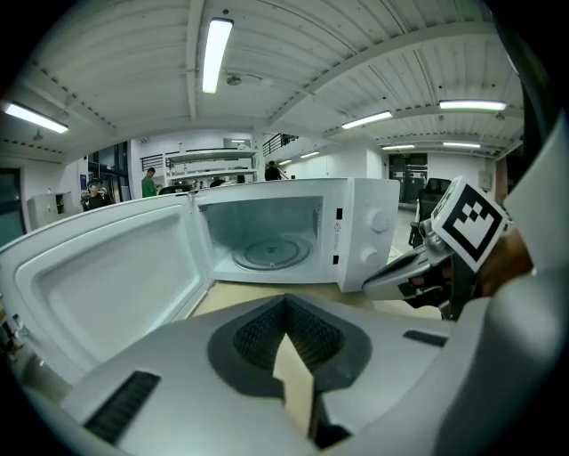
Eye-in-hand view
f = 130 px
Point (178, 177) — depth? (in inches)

81.6 in.

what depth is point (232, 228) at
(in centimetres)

48.8 cm.

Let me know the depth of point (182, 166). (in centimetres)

215.2 cm.

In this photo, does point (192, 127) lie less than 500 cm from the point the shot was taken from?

Yes.

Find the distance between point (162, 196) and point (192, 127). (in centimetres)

367.6 cm.

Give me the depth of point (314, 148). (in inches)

197.8 in.

